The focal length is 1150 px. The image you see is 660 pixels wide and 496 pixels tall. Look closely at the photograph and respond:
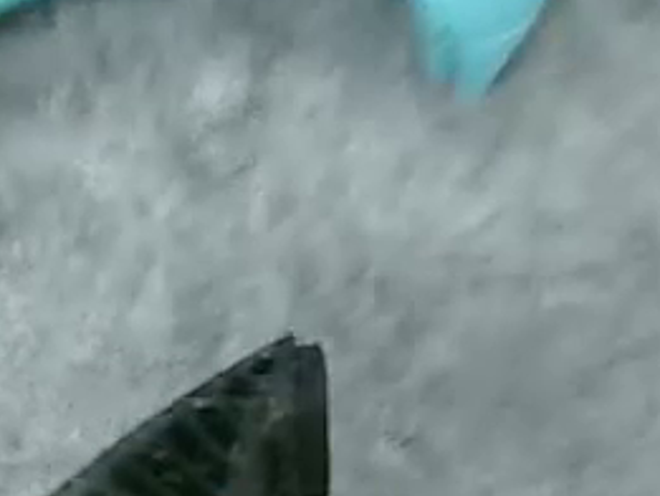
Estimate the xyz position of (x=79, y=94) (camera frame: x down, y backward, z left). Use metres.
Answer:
(-0.020, -0.155, 0.033)

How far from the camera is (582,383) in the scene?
0.166 metres

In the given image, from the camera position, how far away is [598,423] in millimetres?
166

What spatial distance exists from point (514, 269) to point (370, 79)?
0.113 feet

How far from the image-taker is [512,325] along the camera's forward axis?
16.4 centimetres

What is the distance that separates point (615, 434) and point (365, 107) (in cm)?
6.0

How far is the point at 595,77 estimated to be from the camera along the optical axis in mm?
169

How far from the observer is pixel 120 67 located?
0.156 m

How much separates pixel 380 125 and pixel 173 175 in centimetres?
3.0

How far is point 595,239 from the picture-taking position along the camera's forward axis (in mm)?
168

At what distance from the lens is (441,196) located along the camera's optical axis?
0.164m

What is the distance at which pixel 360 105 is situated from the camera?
0.162 m

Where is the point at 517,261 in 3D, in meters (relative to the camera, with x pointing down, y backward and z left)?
(0.002, -0.165, -0.027)

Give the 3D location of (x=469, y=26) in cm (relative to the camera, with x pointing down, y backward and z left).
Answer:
(-3.0, -15.2, -1.9)

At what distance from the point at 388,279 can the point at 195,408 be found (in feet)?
0.165

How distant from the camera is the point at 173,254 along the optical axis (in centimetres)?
15.6

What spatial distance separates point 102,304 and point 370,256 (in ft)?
0.121
